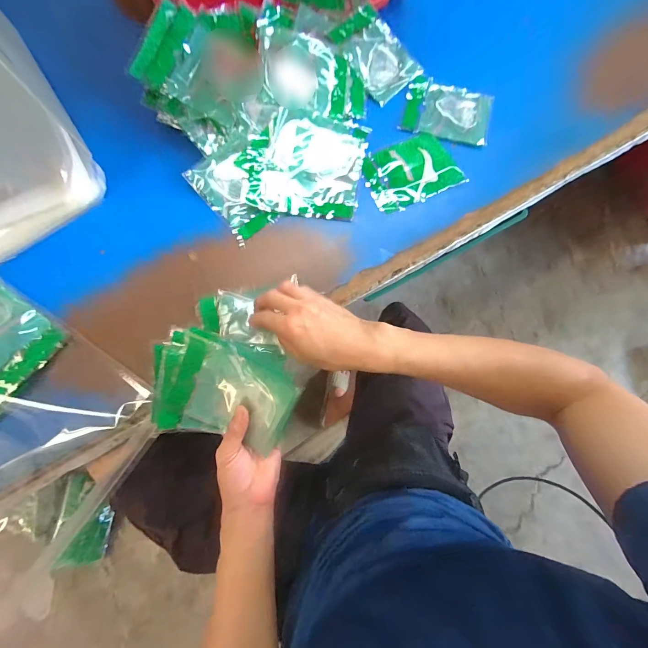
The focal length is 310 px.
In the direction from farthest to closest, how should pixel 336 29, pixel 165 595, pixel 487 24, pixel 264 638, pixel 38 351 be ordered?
pixel 487 24
pixel 165 595
pixel 336 29
pixel 38 351
pixel 264 638

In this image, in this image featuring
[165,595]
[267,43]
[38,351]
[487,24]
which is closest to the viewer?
[38,351]

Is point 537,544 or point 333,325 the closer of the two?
point 333,325

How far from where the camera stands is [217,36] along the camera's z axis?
0.43 metres

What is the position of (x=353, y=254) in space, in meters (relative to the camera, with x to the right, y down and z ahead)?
(0.041, -0.097, 0.433)

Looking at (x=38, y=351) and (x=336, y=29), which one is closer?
(x=38, y=351)

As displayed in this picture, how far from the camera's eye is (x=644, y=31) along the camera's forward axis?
2.980ft

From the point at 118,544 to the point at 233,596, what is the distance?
0.97 metres

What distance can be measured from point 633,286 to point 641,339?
21.2 centimetres

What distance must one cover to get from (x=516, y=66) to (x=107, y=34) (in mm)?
1621

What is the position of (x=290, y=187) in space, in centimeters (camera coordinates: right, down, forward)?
(-4.9, -19.8, 44.7)

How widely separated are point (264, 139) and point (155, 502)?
0.53 meters

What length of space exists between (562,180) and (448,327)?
70.5 centimetres

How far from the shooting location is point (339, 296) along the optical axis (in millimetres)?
426

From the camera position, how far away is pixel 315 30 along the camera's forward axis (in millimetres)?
469

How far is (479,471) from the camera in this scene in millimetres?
1073

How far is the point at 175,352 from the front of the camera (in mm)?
353

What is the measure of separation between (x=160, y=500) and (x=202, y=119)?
1.749ft

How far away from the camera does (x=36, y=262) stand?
0.41 m

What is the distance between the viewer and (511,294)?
1217 mm

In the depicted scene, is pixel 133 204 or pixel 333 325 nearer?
pixel 333 325

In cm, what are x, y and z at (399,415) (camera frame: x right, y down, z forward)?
(13.1, 15.9, 53.8)

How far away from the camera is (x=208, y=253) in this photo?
0.43 meters
